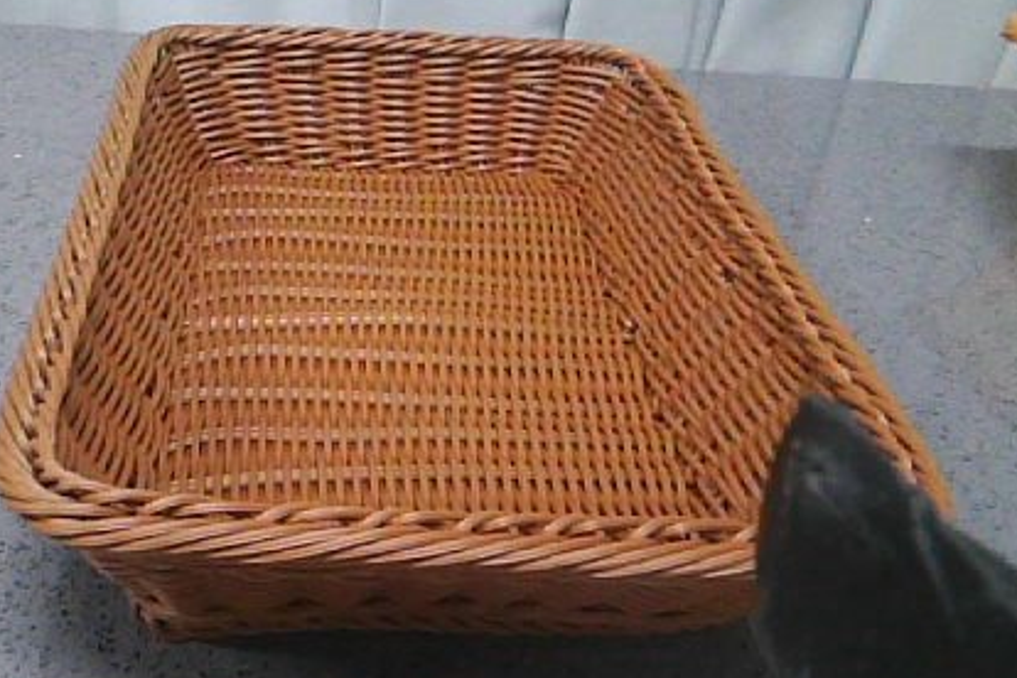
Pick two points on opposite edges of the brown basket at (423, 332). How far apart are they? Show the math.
Real span ≈ 24.0 cm
Opposite edges: (30, 331), (843, 331)
Span in the image = 843 − 30 = 813 px
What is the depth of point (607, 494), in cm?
37.9
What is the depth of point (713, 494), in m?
0.373
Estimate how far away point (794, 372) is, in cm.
36.8
